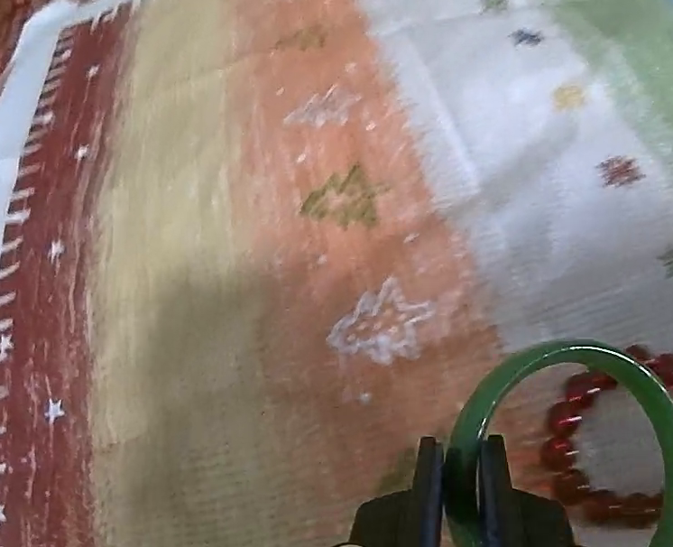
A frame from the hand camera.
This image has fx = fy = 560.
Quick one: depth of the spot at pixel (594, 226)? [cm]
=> 22.9 cm.
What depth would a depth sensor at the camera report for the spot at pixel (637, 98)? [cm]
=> 27.0 cm.
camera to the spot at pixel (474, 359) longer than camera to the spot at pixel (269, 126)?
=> No.
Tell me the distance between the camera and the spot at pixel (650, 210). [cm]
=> 22.8 cm.
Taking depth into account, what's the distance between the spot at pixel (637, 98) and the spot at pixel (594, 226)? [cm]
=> 10.4 cm.
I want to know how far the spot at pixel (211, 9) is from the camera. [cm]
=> 40.2 cm.
